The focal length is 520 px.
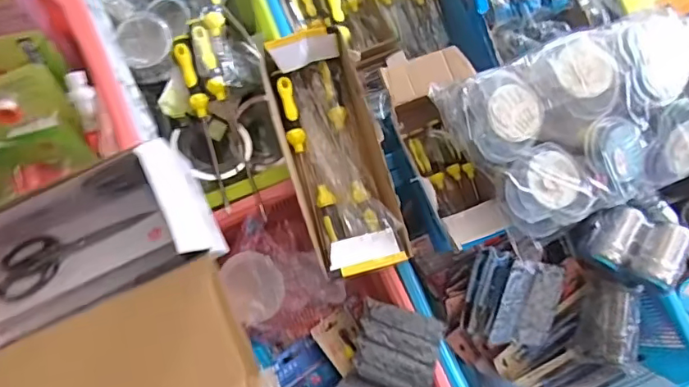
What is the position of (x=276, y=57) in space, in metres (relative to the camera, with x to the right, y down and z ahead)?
(-0.090, -0.179, 0.685)

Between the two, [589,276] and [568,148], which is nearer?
[568,148]

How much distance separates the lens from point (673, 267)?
0.655 m

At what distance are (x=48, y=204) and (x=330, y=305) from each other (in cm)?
44.0

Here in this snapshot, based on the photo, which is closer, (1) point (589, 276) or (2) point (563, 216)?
(2) point (563, 216)

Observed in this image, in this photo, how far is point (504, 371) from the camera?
75.2 centimetres

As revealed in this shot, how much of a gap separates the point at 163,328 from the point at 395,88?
394 millimetres

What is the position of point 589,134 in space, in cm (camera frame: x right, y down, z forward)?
(27.6, -6.6, 59.4)

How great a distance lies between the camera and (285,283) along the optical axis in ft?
2.338

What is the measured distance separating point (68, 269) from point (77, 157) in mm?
131

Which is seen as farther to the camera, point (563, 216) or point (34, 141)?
point (563, 216)

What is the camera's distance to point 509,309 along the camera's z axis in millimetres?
695

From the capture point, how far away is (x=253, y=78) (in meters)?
0.716

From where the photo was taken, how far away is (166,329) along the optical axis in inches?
16.67

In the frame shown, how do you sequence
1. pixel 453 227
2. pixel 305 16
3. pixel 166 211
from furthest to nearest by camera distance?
pixel 305 16 → pixel 453 227 → pixel 166 211

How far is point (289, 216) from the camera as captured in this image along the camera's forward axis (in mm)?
717

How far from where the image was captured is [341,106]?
0.722 metres

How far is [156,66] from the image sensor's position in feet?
2.257

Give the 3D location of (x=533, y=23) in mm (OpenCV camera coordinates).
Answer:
(253, -228, 703)

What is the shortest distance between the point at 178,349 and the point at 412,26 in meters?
0.646

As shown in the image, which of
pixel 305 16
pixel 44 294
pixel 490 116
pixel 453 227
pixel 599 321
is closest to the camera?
pixel 44 294

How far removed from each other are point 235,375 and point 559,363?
519 mm

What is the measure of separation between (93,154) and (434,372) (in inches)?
19.15
